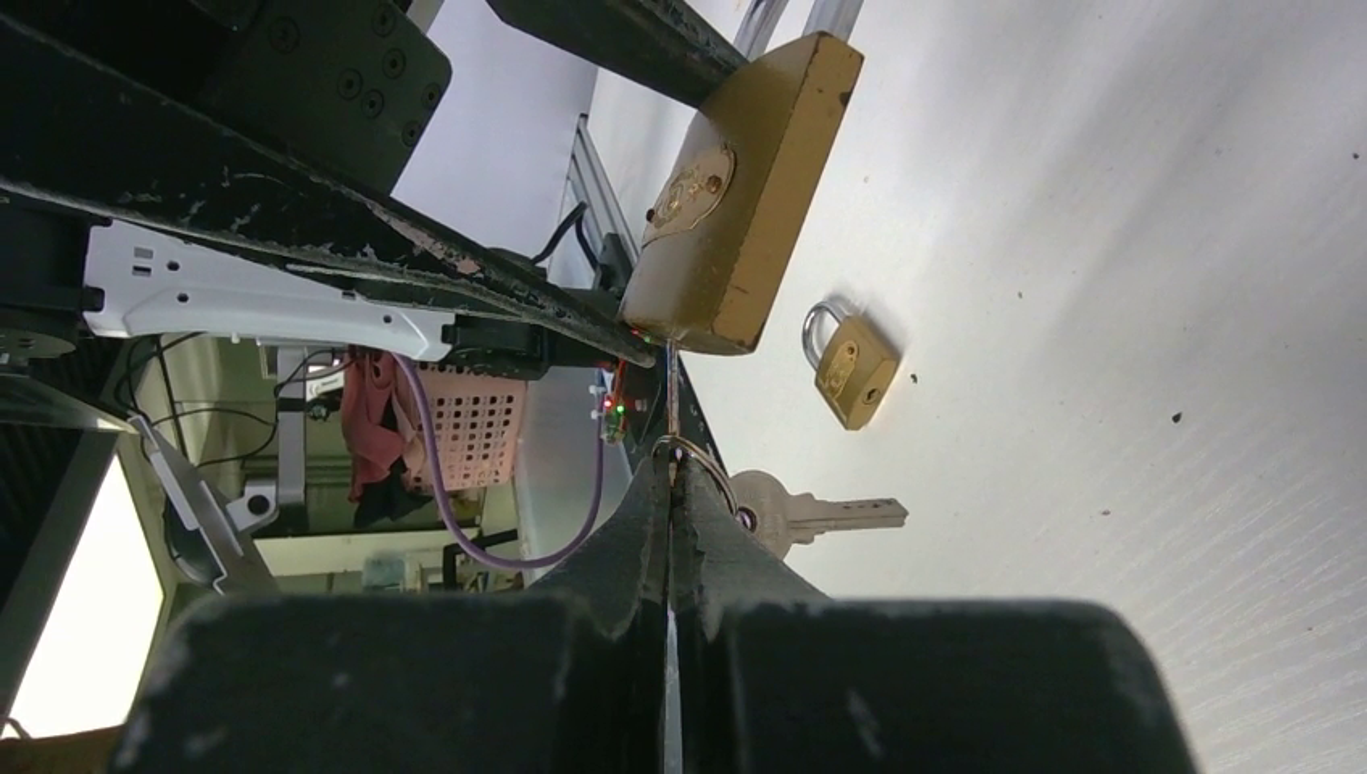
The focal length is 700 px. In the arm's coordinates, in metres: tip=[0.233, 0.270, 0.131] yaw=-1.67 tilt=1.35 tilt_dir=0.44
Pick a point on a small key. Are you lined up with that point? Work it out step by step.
Small key: at (785, 516)
Where the gripper would land if it went straight down: (1075, 465)
Error right in the picture: about 0.016 m, ignoring height (the point only appears left of the landing spot because of the viewpoint)
Error up in the picture: about -0.009 m
Picture right, in the arm's axes = (cos(yaw), sin(yaw)) = (cos(-1.67), sin(-1.67)) = (-0.099, -0.995)
Picture up, in the arm's axes = (-sin(yaw), cos(yaw)) = (0.995, -0.099)
Move = error right * picture right + error up * picture up = 0.016 * (-0.099, -0.995) + (-0.009) * (0.995, -0.099) = (-0.011, -0.015) m
Target = tip + move = (0.233, 0.270) + (-0.011, -0.015) = (0.222, 0.255) m
Distance to move = sqrt((-0.011)^2 + (-0.015)^2) = 0.019 m
Lined up (within 0.02 m)? 0.019 < 0.02, so yes
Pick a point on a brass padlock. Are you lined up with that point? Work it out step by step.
Brass padlock: at (856, 362)
Where the gripper would land if it went straight down: (1075, 465)
Error right in the picture: about -0.087 m
Error up in the picture: about 0.042 m
Picture right, in the arm's axes = (cos(yaw), sin(yaw)) = (cos(-1.67), sin(-1.67)) = (-0.099, -0.995)
Picture up, in the arm's axes = (-sin(yaw), cos(yaw)) = (0.995, -0.099)
Move = error right * picture right + error up * picture up = -0.087 * (-0.099, -0.995) + 0.042 * (0.995, -0.099) = (0.050, 0.082) m
Target = tip + move = (0.233, 0.270) + (0.050, 0.082) = (0.283, 0.352) m
Distance to move = sqrt(0.050^2 + 0.082^2) = 0.096 m
Lined up (within 0.02 m)? 0.096 >= 0.02, so no
